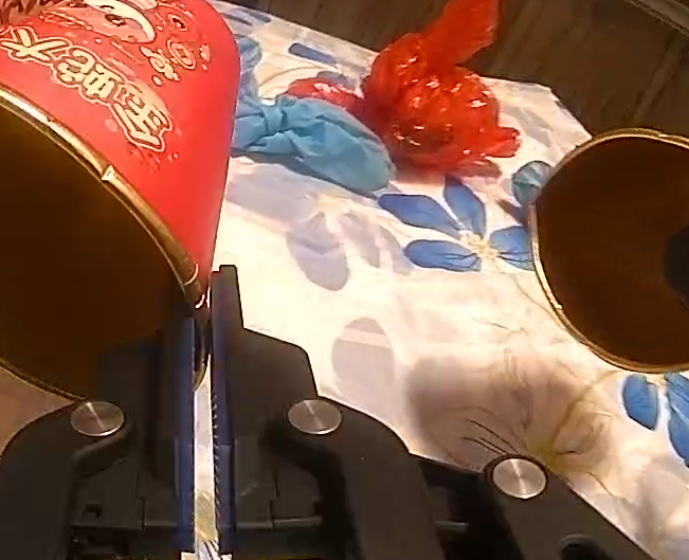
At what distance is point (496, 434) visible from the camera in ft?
0.811

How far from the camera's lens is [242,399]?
0.293 ft

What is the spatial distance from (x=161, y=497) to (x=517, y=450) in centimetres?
19.8

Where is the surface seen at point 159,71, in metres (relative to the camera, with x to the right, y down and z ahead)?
(-0.033, -0.037, 0.110)

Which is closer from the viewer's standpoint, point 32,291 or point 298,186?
point 32,291

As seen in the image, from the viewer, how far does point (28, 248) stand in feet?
0.442

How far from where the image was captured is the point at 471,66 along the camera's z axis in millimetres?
890

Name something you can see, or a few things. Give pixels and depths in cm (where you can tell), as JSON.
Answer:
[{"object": "knotted red plastic bag", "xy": [440, 84], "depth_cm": 32.6}, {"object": "crumpled blue glove", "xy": [312, 131], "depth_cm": 31.0}, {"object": "red paper cup", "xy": [57, 158]}]

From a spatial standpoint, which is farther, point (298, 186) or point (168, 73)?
point (298, 186)

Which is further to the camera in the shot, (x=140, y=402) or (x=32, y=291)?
(x=32, y=291)

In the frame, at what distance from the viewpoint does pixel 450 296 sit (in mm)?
290

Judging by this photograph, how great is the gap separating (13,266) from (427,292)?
18.9cm

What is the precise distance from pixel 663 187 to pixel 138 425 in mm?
146

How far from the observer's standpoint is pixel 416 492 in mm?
73

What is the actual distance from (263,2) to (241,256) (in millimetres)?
775

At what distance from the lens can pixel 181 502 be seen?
0.074 metres

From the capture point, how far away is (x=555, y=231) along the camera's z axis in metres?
0.183

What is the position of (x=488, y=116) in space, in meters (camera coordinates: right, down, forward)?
(0.080, -0.084, 0.342)
